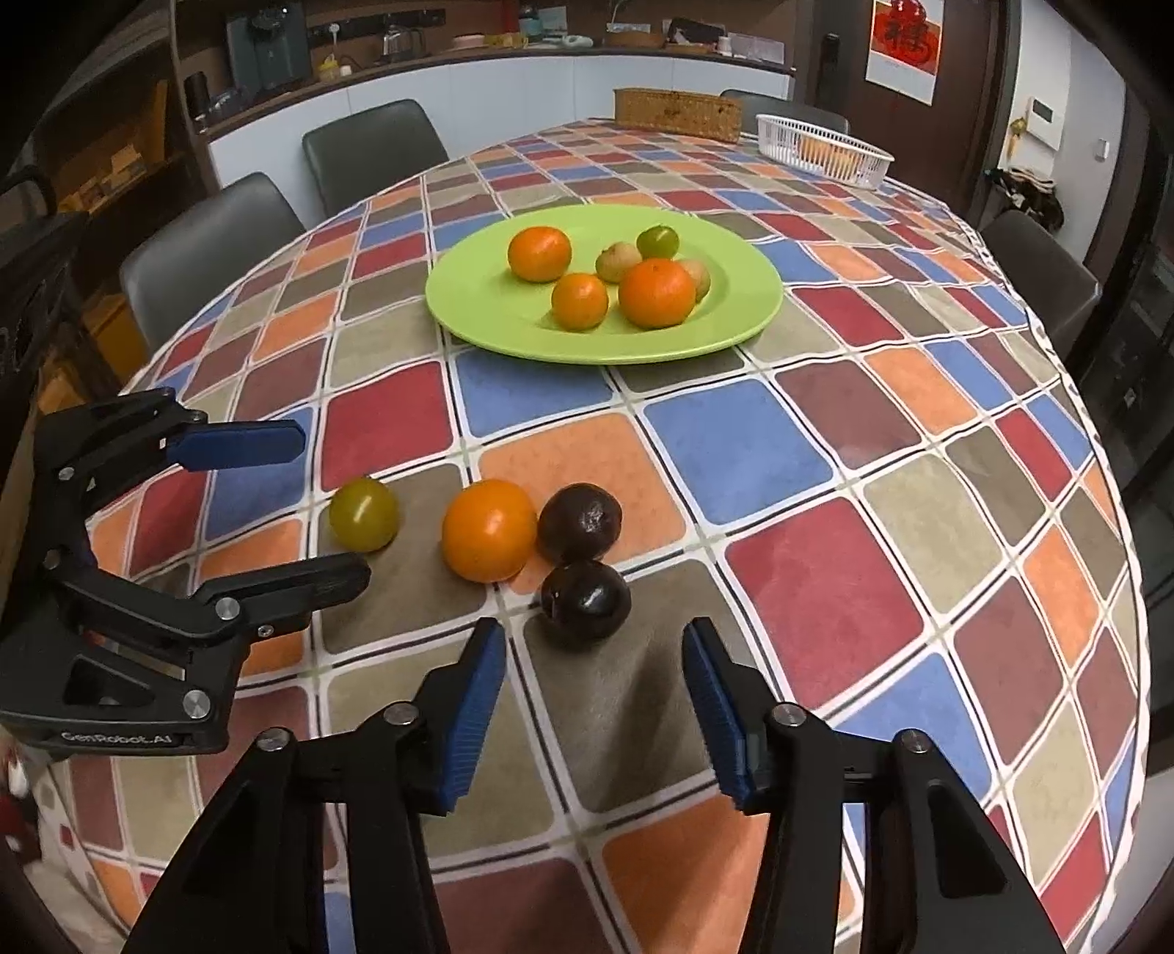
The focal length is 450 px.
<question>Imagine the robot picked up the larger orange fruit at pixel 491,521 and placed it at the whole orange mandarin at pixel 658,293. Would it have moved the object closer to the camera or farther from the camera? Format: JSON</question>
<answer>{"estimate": "farther"}</answer>
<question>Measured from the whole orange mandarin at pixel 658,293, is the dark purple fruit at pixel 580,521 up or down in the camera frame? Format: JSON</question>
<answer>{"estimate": "down"}</answer>
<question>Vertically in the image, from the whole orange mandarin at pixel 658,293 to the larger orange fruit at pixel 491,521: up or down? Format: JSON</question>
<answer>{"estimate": "down"}</answer>
